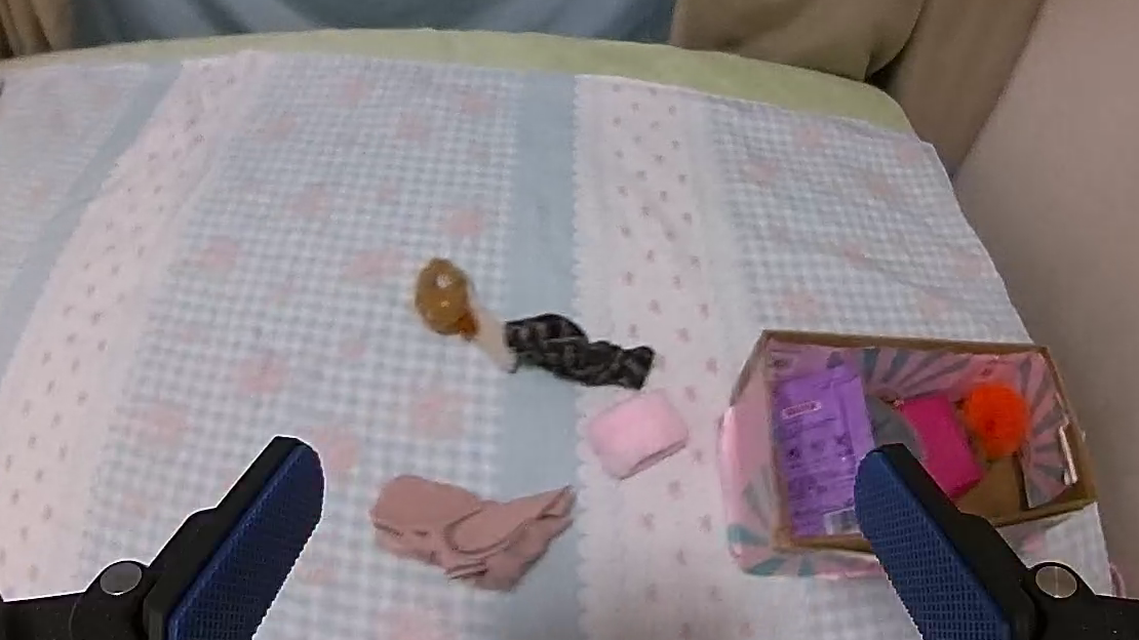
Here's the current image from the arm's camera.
**Question:** For a person standing where the camera is and facing the same way, which hand, right or left, is farther from the orange pompom?
**Answer:** Left.

**Question:** Turn the image a quarter turn anticlockwise: which of the pink roll or the brown toy is then nearer the left-hand edge?
**Answer:** The brown toy.

**Question:** If the items were listed from top to bottom as they appear in the image, would the magenta pouch come before the brown toy?
**Answer:** No.

**Question:** From the viewpoint of someone looking back toward the camera, is the magenta pouch on their right or left?
**Answer:** Left.

**Question:** If the orange pompom were pushed directly toward the centre of the photo, which way would it move in the image, right or left?
**Answer:** Left.

**Question:** Which way should the gripper drift, left or right, to bump into the magenta pouch?
**Answer:** Right.

